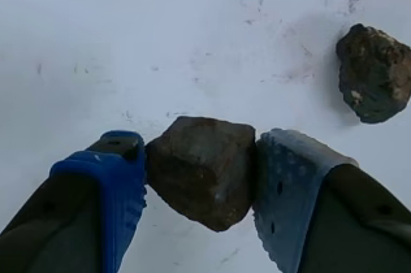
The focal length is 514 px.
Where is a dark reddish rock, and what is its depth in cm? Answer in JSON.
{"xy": [376, 72], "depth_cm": 13.4}
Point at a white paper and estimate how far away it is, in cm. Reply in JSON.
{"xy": [62, 5], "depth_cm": 13.4}
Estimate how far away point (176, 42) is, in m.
0.142
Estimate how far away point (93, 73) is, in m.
0.142
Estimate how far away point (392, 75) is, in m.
0.131
